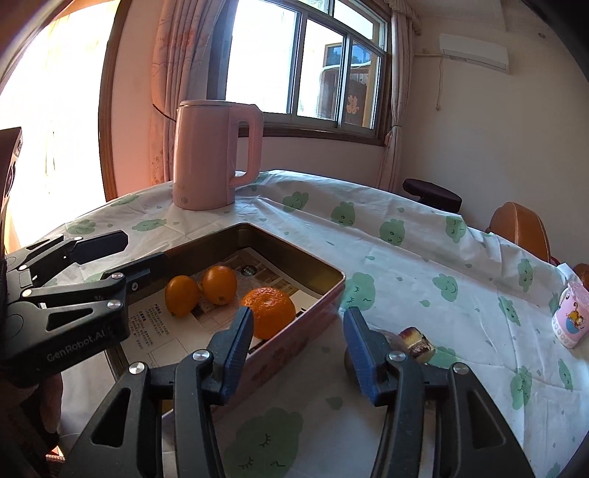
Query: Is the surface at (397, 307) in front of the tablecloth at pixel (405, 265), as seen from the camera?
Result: yes
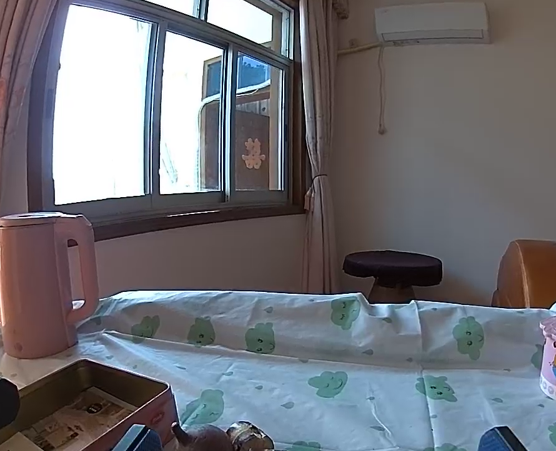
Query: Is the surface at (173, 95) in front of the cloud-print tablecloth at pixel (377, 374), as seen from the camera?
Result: no
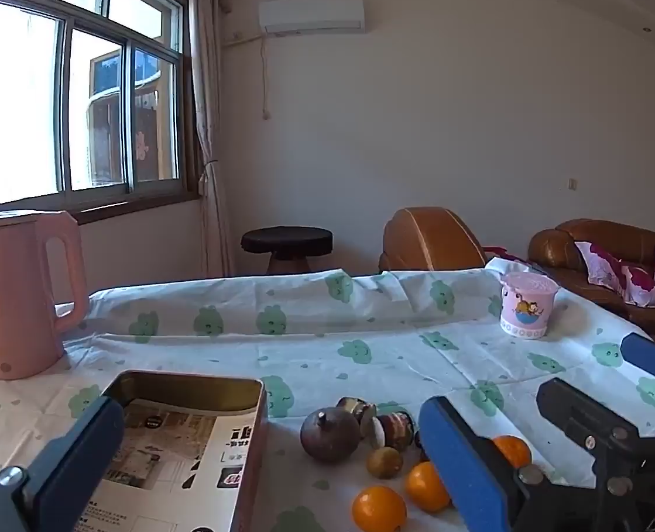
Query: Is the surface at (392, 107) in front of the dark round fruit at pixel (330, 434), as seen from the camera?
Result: no
